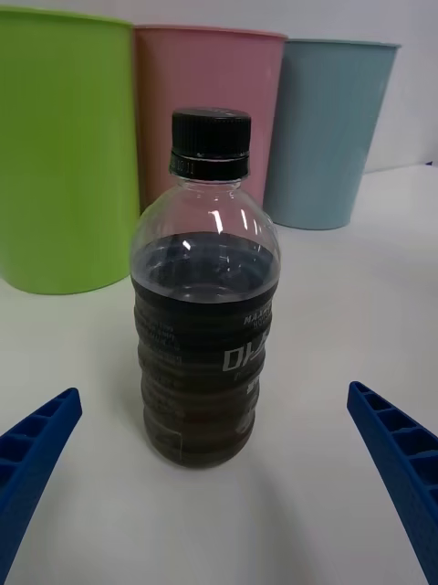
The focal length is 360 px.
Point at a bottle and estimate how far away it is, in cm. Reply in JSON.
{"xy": [204, 272], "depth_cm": 13.6}
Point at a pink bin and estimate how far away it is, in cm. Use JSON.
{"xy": [168, 68], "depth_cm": 31.7}
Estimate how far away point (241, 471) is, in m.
0.200
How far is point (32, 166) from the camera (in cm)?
27.8
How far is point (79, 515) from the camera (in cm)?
17.6
